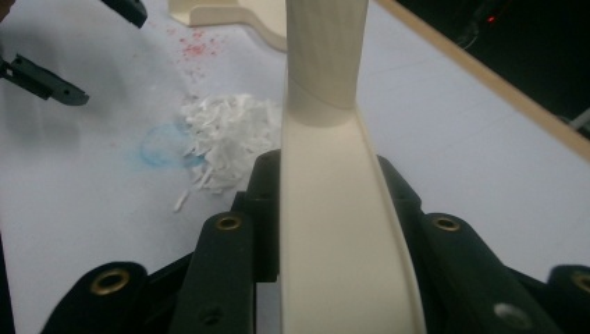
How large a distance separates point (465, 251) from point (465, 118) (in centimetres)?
32.1

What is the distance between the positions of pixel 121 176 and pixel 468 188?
27.8 centimetres

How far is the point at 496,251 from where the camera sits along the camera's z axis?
232 millimetres

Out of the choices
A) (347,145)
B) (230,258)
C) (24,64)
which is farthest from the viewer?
(24,64)

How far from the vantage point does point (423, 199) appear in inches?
9.73

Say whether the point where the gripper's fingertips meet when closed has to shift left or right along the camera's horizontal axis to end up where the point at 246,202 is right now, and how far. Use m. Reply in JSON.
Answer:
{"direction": "left", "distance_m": 0.022}

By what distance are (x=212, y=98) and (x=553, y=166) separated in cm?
35.4

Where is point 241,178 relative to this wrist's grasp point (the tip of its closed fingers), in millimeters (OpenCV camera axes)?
(-46, 2, 99)

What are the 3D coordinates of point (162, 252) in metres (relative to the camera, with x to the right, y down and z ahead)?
(-0.078, 0.050, 0.177)

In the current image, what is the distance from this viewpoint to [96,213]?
0.18m

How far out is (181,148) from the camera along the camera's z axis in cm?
22.6

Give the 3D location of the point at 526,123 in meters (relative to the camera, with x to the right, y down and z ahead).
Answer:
(0.278, -0.052, 0.359)

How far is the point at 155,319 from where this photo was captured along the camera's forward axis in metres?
0.06

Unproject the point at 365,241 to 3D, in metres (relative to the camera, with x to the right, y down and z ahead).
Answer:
(0.017, 0.018, 0.072)

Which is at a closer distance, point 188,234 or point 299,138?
point 299,138

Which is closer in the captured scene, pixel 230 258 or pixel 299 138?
pixel 230 258

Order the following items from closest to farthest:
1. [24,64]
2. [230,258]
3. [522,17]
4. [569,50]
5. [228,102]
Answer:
1. [230,258]
2. [24,64]
3. [228,102]
4. [569,50]
5. [522,17]

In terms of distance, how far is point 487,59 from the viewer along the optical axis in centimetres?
167.6

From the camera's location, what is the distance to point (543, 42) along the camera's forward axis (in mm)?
1435

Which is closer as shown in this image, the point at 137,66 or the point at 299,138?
the point at 299,138

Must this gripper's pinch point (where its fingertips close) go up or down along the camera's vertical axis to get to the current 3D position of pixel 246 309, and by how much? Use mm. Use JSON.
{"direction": "down", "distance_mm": 17}

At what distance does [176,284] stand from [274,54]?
0.988ft

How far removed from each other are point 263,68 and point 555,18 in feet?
5.75

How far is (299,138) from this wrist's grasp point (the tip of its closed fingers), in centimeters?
2.4

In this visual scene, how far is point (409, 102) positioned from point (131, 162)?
0.28 m

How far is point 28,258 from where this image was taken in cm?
16.0

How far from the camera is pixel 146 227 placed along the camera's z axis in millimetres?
184
